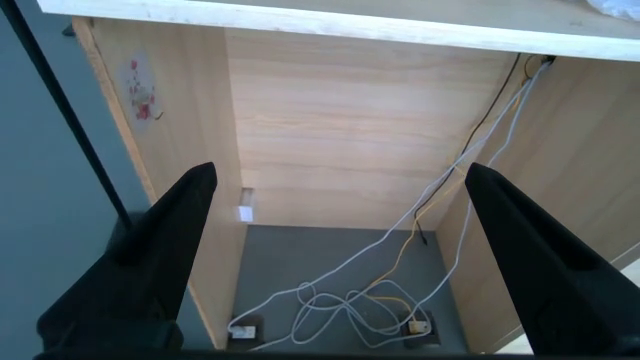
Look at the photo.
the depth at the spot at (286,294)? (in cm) 108.6 centimeters
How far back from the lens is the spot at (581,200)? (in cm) 67.2 centimeters
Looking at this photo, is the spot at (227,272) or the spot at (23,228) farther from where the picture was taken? the spot at (23,228)
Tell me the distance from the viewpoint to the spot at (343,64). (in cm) 80.2 centimeters
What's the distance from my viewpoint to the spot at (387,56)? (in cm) 79.2 centimeters
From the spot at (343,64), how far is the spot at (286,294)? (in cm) 72.6 centimeters
